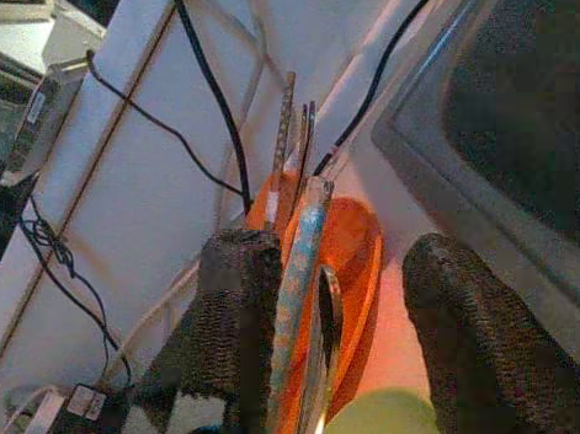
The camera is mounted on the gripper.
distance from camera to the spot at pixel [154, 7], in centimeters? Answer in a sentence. The camera is 42.4 centimeters from the spot at pixel [154, 7].
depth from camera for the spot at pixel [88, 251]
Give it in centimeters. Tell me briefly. About 51.9 centimeters from the camera.
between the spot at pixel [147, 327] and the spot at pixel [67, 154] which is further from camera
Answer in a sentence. The spot at pixel [147, 327] is more distant.
